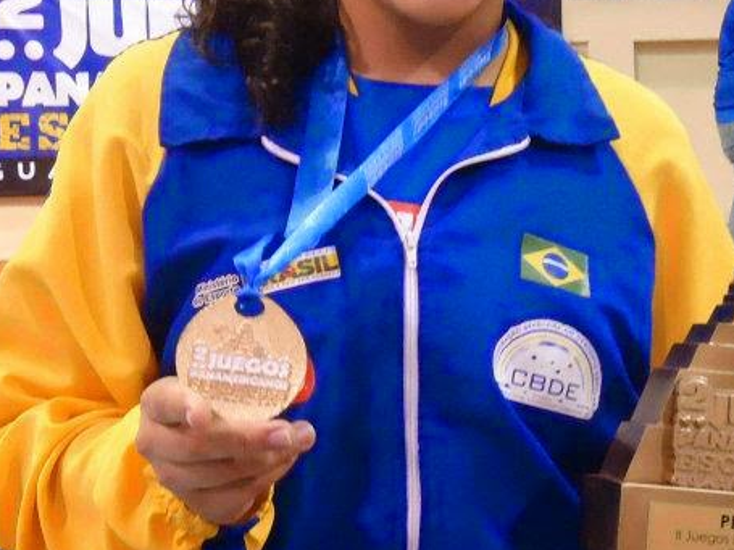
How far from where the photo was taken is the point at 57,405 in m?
1.49

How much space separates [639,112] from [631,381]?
10.6 inches

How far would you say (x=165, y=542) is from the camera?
1.35 m

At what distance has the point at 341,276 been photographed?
1.47 m

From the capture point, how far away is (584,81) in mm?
1602

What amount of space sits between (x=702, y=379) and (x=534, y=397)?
0.49ft

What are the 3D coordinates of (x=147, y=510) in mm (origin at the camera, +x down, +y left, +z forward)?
(189, 176, 1349)

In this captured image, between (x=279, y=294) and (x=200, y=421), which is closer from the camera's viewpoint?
(x=200, y=421)

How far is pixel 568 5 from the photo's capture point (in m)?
12.1

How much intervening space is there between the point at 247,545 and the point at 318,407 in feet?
0.45

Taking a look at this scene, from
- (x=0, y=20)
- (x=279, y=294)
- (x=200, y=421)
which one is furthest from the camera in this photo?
(x=0, y=20)

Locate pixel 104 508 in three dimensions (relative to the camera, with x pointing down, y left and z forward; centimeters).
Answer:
(19, 21, 137)

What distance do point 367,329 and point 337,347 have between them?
0.03 meters

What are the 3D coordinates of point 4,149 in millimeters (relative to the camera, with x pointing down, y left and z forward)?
(-813, 2338, 10748)

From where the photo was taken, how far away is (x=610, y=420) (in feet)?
5.11

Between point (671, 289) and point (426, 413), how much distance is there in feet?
0.99

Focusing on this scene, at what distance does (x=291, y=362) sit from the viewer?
51.0 inches

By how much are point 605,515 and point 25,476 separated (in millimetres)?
505

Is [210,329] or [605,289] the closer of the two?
[210,329]

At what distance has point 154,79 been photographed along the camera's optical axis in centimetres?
157

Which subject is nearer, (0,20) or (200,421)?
(200,421)

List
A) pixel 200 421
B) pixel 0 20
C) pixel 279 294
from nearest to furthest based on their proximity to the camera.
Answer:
pixel 200 421 < pixel 279 294 < pixel 0 20

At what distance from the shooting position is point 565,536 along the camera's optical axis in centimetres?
153
